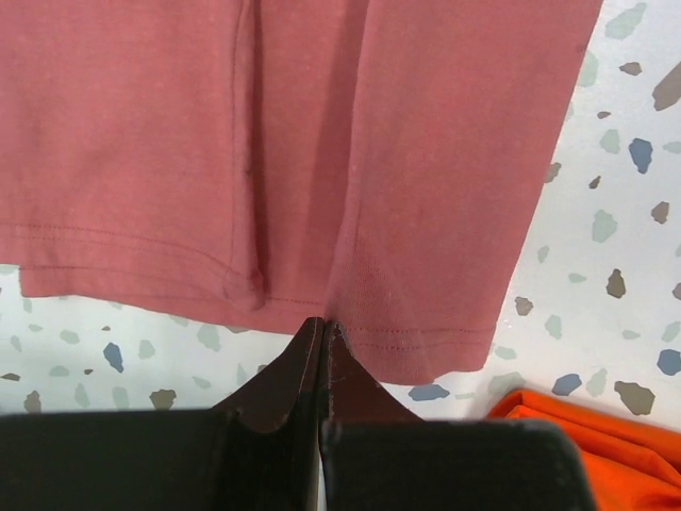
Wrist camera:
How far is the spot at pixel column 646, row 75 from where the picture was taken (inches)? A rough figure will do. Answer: Looks like 7 in.
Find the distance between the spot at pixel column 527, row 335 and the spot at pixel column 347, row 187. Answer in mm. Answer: Estimated: 120 mm.
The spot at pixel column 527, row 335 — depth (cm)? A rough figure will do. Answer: Somewhere near 21 cm.
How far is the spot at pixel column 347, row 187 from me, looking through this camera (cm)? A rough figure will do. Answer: Its depth is about 19 cm.
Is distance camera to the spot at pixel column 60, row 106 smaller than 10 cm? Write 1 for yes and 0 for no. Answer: 0
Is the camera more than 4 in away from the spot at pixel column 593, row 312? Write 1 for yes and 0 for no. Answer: 1
